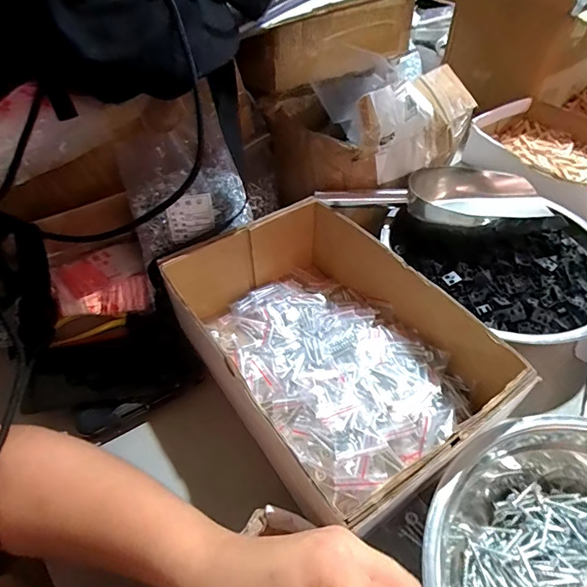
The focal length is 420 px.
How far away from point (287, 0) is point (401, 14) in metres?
0.298

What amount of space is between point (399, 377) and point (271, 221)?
0.690 feet

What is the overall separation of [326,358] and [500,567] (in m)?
0.207

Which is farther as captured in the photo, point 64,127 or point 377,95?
point 377,95

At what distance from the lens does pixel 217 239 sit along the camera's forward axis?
0.434 metres

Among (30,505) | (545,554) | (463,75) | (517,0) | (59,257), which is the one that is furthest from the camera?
(463,75)

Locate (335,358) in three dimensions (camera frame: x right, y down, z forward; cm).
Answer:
(3.9, 6.0, 39.5)

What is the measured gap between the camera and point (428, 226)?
0.483m

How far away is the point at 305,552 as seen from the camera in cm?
22.0

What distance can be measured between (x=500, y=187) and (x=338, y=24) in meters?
0.297

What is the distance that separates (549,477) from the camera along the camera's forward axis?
14.16 inches

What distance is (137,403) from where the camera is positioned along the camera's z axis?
40.3 cm

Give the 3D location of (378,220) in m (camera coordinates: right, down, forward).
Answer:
(0.103, -0.089, 0.515)

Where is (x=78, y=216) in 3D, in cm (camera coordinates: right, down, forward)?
(-22.3, -8.0, 43.9)

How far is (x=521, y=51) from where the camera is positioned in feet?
2.313

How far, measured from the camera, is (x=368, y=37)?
24.63 inches

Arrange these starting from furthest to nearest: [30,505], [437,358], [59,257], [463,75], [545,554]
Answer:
1. [463,75]
2. [59,257]
3. [437,358]
4. [545,554]
5. [30,505]

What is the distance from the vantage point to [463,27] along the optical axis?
29.99 inches

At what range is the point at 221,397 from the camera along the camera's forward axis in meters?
0.423

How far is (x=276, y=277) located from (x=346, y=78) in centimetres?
24.0

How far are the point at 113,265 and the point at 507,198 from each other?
473 mm

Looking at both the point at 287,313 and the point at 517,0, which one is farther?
the point at 517,0
